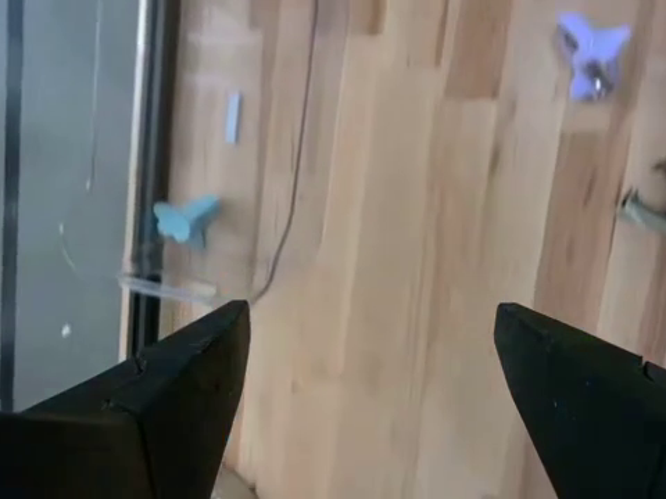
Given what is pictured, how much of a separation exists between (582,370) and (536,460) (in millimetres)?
309

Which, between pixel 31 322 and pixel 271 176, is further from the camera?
pixel 31 322

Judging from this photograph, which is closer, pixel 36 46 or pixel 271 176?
pixel 271 176

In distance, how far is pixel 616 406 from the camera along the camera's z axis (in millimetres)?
68

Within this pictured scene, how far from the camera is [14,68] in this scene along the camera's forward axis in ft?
5.18

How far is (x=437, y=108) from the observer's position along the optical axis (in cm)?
33.4

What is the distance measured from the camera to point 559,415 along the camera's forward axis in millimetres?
83

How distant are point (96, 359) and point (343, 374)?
1477mm

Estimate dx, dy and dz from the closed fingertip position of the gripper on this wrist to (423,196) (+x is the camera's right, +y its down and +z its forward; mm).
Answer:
(58, -61, 233)

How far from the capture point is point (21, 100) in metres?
1.57

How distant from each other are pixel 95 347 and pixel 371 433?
58.24 inches

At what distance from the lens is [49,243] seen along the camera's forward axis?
1594 mm

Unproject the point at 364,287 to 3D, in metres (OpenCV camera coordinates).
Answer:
(0.025, 0.031, 0.362)

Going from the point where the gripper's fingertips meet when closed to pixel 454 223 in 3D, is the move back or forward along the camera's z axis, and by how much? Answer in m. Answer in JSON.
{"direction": "forward", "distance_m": 0.227}

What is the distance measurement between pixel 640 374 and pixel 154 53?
426 mm

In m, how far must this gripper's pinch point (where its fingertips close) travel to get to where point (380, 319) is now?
0.26

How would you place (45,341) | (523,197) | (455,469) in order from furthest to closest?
1. (45,341)
2. (455,469)
3. (523,197)

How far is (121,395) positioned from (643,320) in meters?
0.34

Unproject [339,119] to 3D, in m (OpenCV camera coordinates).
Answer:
(0.005, -0.103, 0.359)

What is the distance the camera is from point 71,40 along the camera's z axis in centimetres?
147.2

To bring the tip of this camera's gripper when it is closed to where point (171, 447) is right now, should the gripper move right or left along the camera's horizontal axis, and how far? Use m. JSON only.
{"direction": "left", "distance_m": 0.035}

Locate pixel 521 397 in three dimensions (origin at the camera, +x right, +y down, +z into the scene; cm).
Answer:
(4.0, 3.2, 9.6)

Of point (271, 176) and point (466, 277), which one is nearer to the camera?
point (466, 277)

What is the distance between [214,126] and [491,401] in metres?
0.32

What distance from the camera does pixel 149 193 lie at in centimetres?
40.8

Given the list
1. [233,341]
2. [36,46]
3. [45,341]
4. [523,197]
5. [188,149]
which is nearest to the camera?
[233,341]

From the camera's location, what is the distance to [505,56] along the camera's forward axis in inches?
12.47
